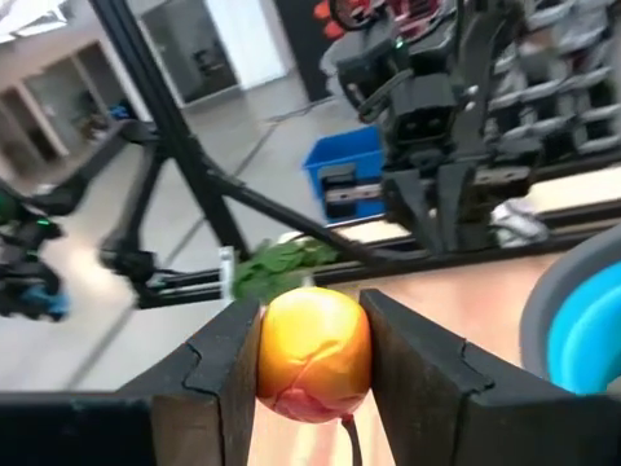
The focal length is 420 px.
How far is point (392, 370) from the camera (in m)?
0.083
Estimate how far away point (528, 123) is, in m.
1.958
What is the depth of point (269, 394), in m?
0.090
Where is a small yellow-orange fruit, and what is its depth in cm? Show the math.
Pixel: (313, 348)
Edge pixels: (310, 423), (320, 287)
Size in the image = √((320 - 310)² + (423 - 287)²) = 136 px
True size ≈ 3.0 cm
Depth = focal length × true size / size in the image = 420 × 3.0 / 136 = 9.3 cm
